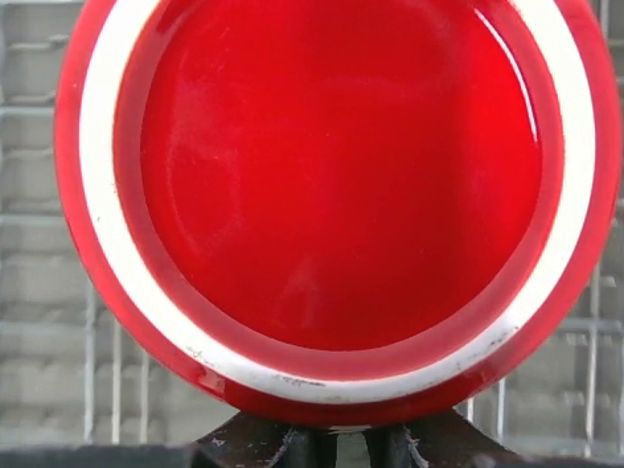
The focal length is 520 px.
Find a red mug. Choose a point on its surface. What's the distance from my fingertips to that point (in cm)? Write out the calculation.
Where the fingertips would meet: at (354, 349), depth ≈ 14.9 cm
Red mug: at (339, 168), depth ≈ 8.2 cm
Ahead = object depth - fingertip depth = 8.2 - 14.9 = -6.7 cm
Right of the fingertips ≈ -0.1 cm
Down from the fingertips ≈ -3.8 cm
Distance = √(ahead² + right² + down²) = √((-6.7)² + (-0.1)² + (-3.8)²) = 7.7 cm
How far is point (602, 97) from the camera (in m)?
0.08
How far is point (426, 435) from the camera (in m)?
0.08
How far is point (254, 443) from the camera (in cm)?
7.7
